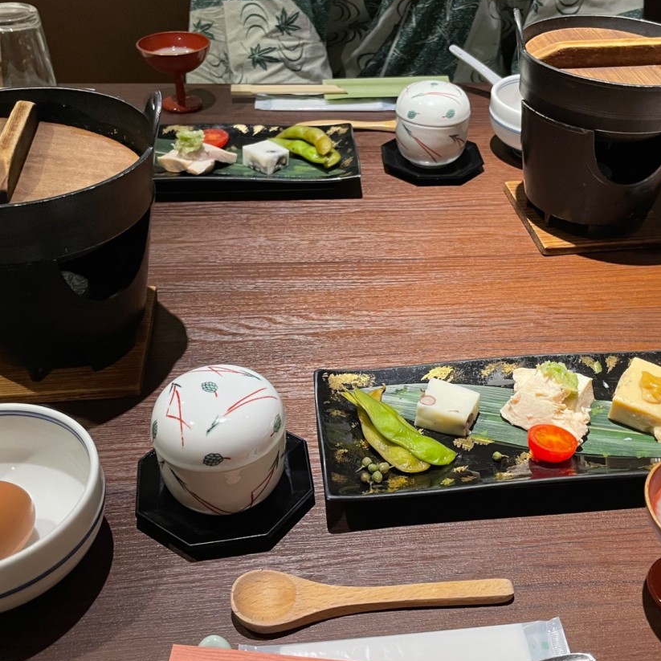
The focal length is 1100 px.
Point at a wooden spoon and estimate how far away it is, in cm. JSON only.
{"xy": [330, 601], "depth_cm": 60.4}
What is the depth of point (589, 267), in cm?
89.5
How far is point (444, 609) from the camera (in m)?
0.61
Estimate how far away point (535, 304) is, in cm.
84.3
